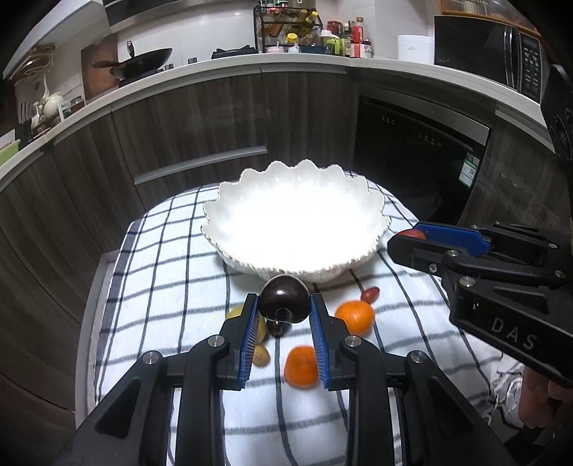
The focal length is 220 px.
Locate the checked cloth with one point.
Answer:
[172,272]

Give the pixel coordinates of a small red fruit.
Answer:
[370, 294]

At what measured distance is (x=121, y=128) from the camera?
576mm

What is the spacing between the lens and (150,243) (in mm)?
360

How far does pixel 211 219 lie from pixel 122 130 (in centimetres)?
69.0

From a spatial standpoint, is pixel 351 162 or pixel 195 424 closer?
pixel 195 424

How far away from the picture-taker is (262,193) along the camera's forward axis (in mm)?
413

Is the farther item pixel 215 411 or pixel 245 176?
pixel 245 176

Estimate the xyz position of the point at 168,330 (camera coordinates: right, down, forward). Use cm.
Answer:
(-14.9, 11.2, 24.1)

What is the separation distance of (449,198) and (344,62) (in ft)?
2.11

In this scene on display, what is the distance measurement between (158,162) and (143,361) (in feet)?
2.91

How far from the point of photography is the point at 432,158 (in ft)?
1.66

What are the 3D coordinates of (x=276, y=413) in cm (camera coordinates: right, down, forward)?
(-0.7, 17.0, 17.2)

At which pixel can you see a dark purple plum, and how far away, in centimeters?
(284, 299), 10.7 centimeters

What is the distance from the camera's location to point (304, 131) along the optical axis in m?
0.83

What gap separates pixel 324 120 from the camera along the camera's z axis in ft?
2.68

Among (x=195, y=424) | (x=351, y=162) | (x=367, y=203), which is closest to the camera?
(x=195, y=424)

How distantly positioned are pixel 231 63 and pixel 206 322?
774 millimetres

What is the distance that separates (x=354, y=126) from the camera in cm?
84.1

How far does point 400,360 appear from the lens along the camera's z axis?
0.07 metres

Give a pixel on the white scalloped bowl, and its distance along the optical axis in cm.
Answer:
(229,204), 37.3 cm
